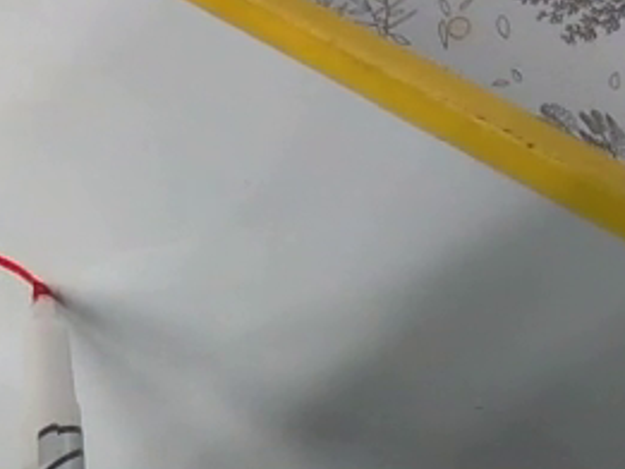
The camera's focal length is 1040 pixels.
Checking the spot at pixel (x=250, y=324) against the spot at pixel (x=487, y=305), the farther from the camera turns out to be the spot at pixel (x=250, y=324).
The spot at pixel (x=250, y=324) lies at a distance from the spot at pixel (x=307, y=128) of about 36 mm.
The scene depth at the spot at pixel (x=307, y=128) is 141 mm.
In this image, the depth of the spot at pixel (x=130, y=276) is roughly 171 mm.
In this image, the depth of the spot at pixel (x=580, y=264) is roughly 132 mm.
Seen from the camera, the spot at pixel (x=219, y=49) lies at a depth of 143 mm.
The camera sees the spot at pixel (x=190, y=453) at a depth of 185 mm.
distance from the spot at pixel (x=190, y=453) to the spot at pixel (x=130, y=276) is roughly 37 mm
